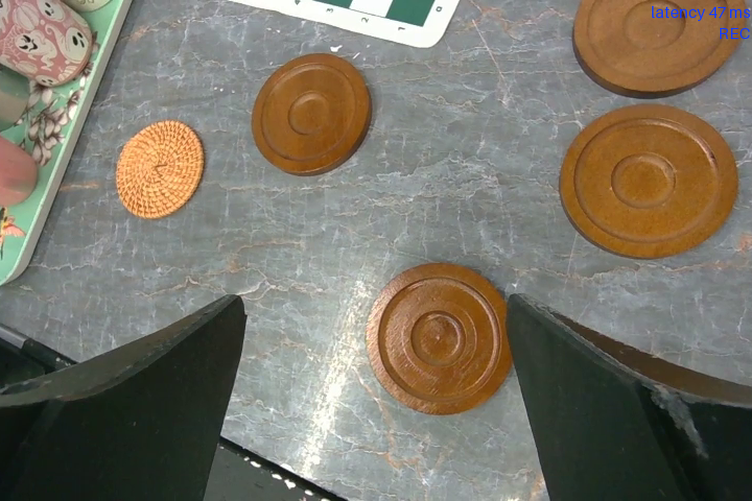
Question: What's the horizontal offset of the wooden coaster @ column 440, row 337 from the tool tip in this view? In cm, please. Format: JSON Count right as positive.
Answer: {"right_cm": 4.6}

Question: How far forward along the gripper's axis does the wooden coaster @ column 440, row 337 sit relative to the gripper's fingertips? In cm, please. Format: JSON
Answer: {"answer_cm": 8.0}

